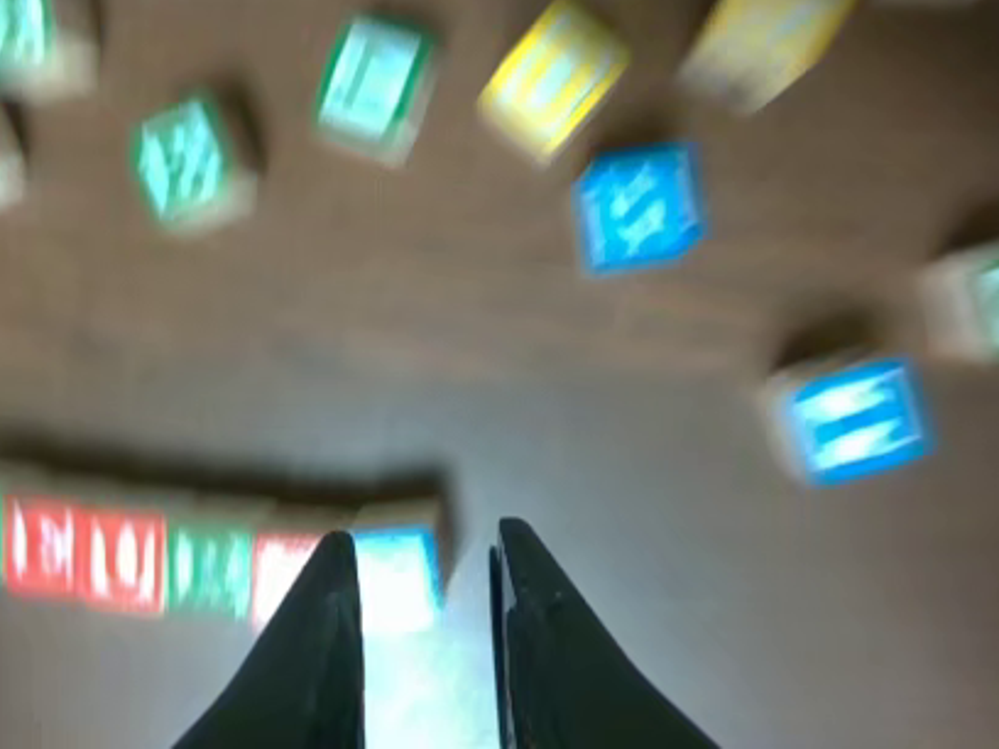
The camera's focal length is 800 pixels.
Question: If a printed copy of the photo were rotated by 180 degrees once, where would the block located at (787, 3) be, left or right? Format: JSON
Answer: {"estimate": "left"}

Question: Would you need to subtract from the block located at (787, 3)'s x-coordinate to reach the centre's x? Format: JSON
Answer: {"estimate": "yes"}

